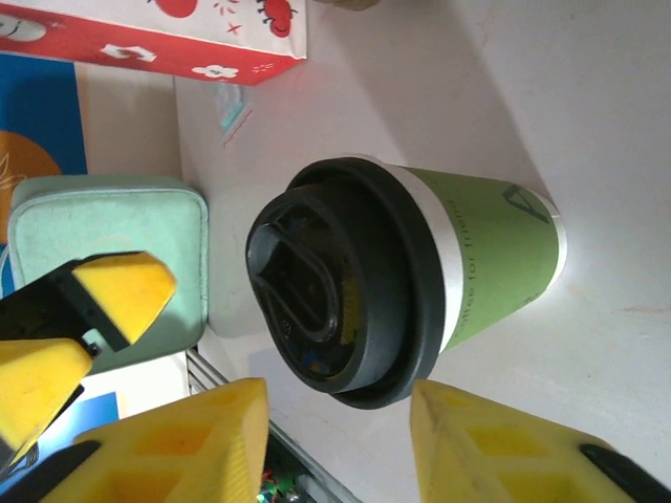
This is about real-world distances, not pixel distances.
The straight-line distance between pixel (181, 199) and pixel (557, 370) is 0.481 m.
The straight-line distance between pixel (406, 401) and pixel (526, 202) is 0.180 m.
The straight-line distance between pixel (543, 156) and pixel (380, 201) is 0.119 m.
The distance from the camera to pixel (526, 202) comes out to 0.178 m.
